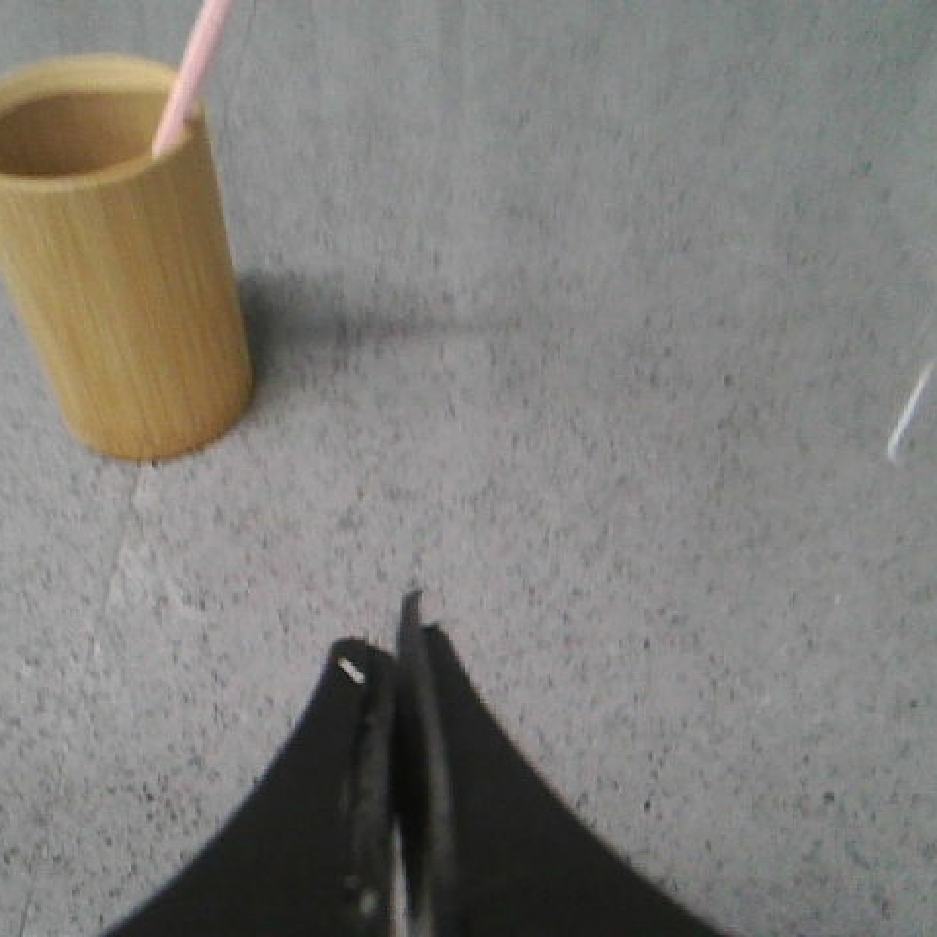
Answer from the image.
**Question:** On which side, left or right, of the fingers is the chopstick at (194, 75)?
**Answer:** Left.

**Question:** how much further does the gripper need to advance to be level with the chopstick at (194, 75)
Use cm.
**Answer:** Around 21.1 cm.

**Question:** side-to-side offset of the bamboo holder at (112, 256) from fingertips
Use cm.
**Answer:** 8.8 cm to the left.

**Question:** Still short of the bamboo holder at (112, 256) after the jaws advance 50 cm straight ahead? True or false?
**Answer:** False.

